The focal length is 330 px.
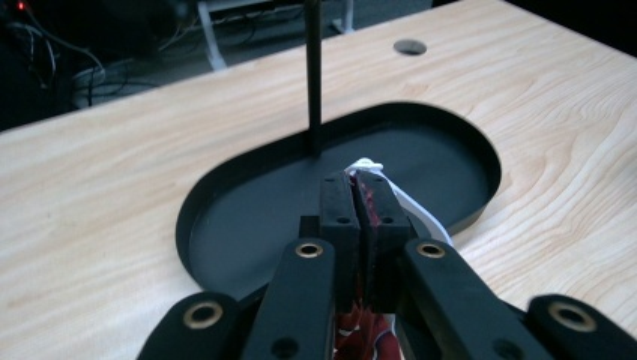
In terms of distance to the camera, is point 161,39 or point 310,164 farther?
point 161,39

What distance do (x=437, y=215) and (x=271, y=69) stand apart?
11.87 inches

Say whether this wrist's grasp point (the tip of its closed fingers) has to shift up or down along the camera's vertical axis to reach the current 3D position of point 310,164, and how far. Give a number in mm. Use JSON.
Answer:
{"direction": "up", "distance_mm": 24}

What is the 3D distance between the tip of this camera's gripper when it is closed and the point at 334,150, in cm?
23.6

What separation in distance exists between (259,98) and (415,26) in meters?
0.300

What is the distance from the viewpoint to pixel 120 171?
1.103ft

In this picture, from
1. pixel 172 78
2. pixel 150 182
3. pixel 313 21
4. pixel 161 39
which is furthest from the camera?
pixel 161 39

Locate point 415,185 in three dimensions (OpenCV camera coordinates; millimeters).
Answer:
(94, 5, 317)

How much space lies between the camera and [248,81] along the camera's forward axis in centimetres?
43.7

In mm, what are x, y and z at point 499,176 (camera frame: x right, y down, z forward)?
(163, -4, 293)

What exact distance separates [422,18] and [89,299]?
58.9cm

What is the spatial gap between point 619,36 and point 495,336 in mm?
1223

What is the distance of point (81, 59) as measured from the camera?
5.155 feet

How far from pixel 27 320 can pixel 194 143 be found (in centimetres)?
20.5

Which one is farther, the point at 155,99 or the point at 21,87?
the point at 21,87

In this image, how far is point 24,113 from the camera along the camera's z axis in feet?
3.956

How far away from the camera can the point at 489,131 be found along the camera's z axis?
14.49 inches

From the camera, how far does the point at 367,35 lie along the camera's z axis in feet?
1.683

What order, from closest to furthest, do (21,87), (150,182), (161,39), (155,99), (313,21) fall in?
(313,21)
(150,182)
(155,99)
(21,87)
(161,39)

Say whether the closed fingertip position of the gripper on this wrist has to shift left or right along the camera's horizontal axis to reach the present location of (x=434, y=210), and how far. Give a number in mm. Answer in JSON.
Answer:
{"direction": "right", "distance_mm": 97}

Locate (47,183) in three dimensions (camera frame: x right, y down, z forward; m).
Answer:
(-0.275, 0.003, 0.327)

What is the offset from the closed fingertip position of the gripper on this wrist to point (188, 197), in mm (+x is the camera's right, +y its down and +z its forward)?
(-122, 7, 168)

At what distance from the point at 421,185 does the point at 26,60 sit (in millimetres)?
1688

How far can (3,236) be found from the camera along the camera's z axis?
288mm

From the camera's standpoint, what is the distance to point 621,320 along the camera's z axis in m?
0.237

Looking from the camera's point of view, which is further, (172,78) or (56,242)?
(172,78)

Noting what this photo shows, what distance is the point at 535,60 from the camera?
0.460 m
